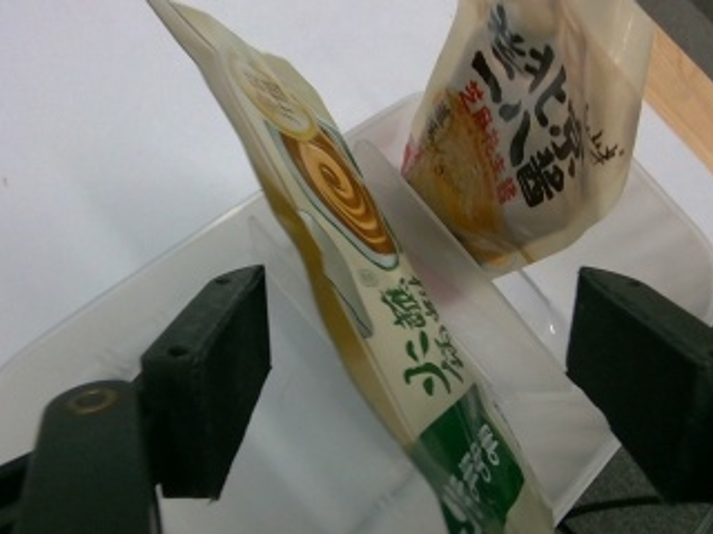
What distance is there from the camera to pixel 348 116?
265 millimetres

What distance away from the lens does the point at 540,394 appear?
0.209m

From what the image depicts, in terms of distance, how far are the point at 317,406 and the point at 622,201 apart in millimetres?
155

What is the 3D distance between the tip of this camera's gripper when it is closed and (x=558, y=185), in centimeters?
6.4

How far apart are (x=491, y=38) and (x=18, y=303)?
21.7 cm

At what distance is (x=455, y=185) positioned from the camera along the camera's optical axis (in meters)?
0.183

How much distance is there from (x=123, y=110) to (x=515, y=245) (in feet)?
0.665

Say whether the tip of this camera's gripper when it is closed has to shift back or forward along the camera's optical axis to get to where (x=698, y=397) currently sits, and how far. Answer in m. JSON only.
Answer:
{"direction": "back", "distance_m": 0.047}

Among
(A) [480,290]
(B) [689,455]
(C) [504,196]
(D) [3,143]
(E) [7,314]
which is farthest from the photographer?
(D) [3,143]

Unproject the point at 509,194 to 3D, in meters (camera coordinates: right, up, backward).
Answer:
(0.051, 0.024, -0.158)

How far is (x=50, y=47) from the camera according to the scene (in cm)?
25.0

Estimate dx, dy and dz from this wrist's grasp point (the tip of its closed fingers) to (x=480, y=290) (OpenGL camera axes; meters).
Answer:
(0.034, -0.003, -0.074)

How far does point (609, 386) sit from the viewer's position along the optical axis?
0.086 m

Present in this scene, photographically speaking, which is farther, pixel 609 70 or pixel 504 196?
pixel 504 196

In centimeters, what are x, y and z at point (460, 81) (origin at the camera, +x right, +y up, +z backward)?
(3.8, 6.7, -17.3)

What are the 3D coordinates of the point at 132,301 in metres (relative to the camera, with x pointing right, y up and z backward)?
(-0.099, -0.015, -0.219)

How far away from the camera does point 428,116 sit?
19.2 cm

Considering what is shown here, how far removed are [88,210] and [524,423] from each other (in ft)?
0.732

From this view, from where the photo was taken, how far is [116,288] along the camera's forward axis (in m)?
0.219

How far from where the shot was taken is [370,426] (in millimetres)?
218

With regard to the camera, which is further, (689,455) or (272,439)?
(272,439)

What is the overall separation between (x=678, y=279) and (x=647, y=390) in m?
0.133

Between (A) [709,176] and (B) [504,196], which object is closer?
(B) [504,196]

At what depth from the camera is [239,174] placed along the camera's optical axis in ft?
0.808

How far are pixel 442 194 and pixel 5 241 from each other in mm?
192

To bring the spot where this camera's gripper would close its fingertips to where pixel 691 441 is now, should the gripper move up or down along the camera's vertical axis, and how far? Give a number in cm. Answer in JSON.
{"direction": "down", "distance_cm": 1.9}

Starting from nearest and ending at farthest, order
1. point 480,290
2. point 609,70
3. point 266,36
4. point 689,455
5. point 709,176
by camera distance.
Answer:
point 689,455 → point 609,70 → point 480,290 → point 266,36 → point 709,176
